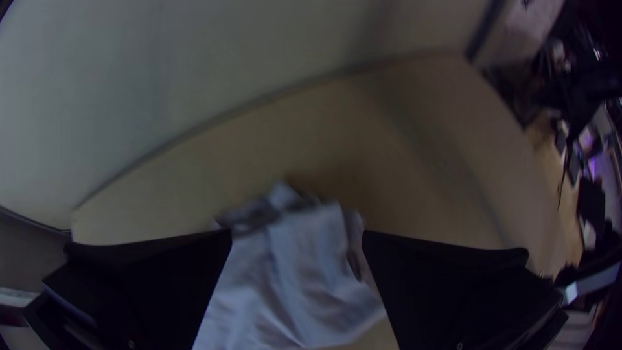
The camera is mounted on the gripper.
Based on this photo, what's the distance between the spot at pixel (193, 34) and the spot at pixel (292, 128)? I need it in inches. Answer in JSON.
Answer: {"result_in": 9.9}
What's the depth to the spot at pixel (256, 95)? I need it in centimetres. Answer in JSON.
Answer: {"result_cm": 41.0}
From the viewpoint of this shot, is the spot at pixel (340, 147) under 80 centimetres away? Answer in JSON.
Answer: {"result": true}
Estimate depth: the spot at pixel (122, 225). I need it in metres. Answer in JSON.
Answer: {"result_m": 0.349}
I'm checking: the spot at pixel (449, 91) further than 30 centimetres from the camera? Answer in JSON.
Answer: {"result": true}
